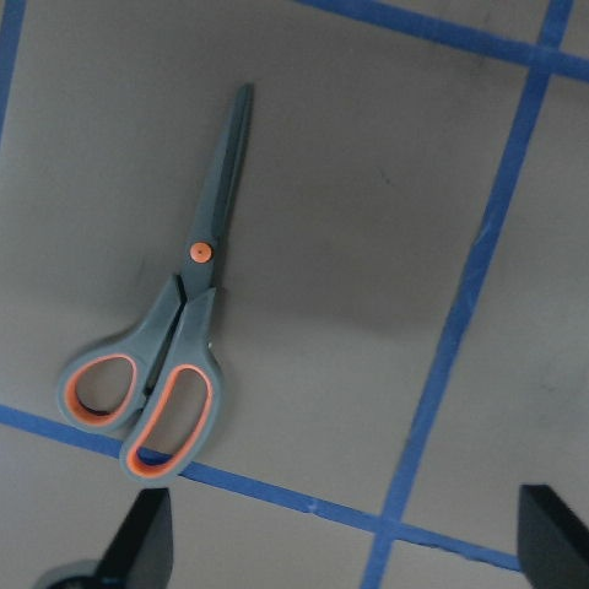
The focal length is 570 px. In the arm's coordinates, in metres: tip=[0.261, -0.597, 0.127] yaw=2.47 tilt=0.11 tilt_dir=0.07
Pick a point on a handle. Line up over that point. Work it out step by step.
Handle: at (188, 355)
Spot straight below the gripper: (341, 369)
Gap right in the image: about -0.074 m
Gap up in the image: about 0.009 m
Image right, in the arm's axes = (cos(yaw), sin(yaw)) = (cos(2.47), sin(2.47)) = (-0.783, 0.622)
Image up, in the arm's axes = (-sin(yaw), cos(yaw)) = (-0.622, -0.783)
Move = gap right * image right + gap up * image up = -0.074 * (-0.783, 0.622) + 0.009 * (-0.622, -0.783) = (0.052, -0.053) m
Goal = tip + move = (0.261, -0.597) + (0.052, -0.053) = (0.313, -0.650) m
Distance to move = sqrt(0.052^2 + (-0.053)^2) = 0.074 m
Lined up before the move (within 0.02 m)? 0.074 >= 0.02, so no
